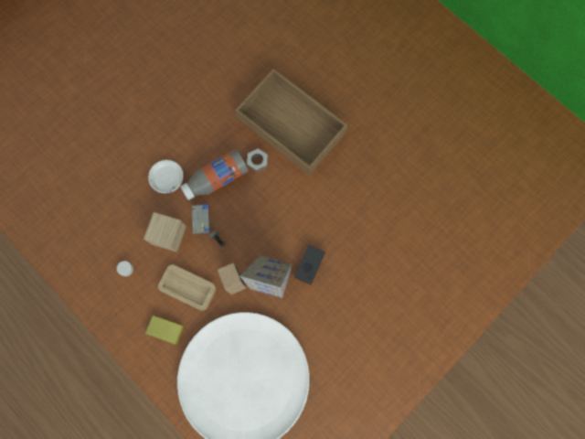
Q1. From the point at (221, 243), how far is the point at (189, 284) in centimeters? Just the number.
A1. 10

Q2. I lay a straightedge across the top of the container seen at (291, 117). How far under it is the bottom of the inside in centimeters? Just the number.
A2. 4

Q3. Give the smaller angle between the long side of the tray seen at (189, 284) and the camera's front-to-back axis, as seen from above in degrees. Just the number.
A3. 66

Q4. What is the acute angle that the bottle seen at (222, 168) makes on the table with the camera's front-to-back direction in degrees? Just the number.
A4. 58

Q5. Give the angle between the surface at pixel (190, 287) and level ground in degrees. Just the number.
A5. 0

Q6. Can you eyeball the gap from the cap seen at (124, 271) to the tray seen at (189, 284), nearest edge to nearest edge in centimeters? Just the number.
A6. 6

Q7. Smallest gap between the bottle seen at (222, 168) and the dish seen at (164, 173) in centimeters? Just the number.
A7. 1

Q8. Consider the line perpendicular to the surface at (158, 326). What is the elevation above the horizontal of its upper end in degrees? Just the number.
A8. 90

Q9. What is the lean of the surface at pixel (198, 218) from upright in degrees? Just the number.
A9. 90

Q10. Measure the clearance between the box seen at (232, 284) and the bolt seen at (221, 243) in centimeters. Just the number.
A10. 5

